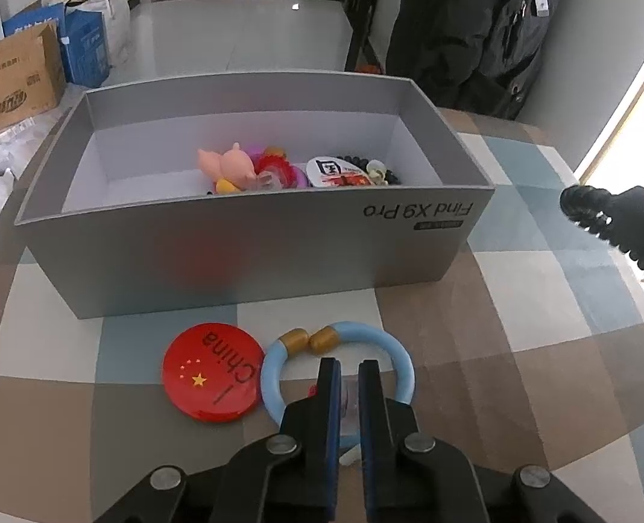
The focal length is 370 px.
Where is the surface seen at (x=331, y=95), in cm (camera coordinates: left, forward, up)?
(-0.4, 18.8, 9.0)

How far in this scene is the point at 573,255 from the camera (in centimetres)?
20.6

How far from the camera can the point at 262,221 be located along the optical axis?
12.2 centimetres

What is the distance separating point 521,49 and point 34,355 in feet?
1.79

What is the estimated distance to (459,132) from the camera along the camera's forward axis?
0.27m

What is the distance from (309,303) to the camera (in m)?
0.16

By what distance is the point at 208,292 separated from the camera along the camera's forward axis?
0.482ft

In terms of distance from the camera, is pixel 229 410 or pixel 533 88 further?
pixel 533 88

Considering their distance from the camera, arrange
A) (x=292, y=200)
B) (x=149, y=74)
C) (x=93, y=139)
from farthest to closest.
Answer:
(x=149, y=74)
(x=93, y=139)
(x=292, y=200)

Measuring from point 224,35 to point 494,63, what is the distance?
55.35 inches

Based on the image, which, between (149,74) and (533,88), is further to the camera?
(149,74)

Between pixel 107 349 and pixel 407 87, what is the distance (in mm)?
199

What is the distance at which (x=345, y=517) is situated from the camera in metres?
0.11

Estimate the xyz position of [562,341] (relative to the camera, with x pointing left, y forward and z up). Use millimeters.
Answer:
(-128, 164, -42)

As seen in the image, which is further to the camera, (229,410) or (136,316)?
(136,316)

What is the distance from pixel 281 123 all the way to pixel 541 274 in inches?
6.80

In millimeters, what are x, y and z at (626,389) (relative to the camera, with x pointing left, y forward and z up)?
(-171, 147, -70)

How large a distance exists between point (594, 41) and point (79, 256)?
515mm

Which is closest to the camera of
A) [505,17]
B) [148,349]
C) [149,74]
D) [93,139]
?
[148,349]

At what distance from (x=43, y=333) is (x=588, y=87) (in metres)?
0.54

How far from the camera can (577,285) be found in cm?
19.0

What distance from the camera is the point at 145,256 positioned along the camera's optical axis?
12.1cm

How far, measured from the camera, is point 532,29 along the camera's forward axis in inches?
13.45
